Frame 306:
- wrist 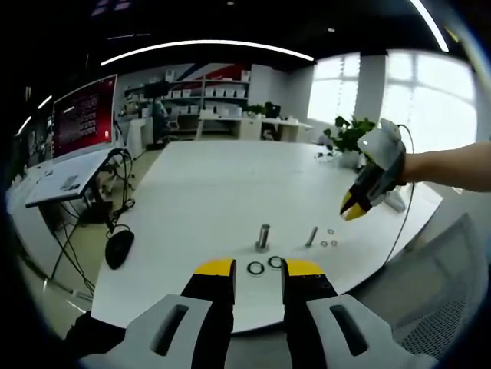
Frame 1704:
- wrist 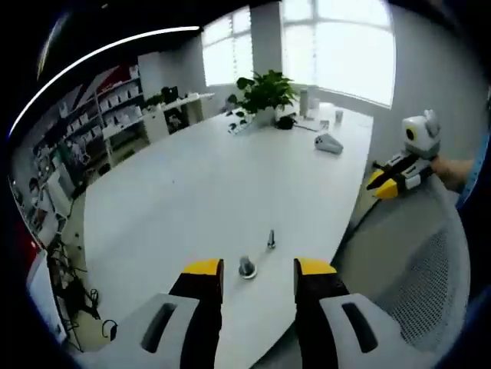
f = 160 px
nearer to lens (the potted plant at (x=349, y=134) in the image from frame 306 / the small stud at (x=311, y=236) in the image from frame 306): The small stud.
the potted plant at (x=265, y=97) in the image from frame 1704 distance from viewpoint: 85.7 centimetres.
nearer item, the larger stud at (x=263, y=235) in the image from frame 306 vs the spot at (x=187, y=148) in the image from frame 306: The larger stud at (x=263, y=235) in the image from frame 306.
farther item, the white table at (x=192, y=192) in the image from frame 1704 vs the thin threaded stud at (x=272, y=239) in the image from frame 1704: The white table.
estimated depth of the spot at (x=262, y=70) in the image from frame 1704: 248.0 centimetres.
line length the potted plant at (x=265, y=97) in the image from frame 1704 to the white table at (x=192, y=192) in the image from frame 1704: 69.5 centimetres.
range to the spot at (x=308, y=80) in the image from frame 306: 389.8 centimetres.
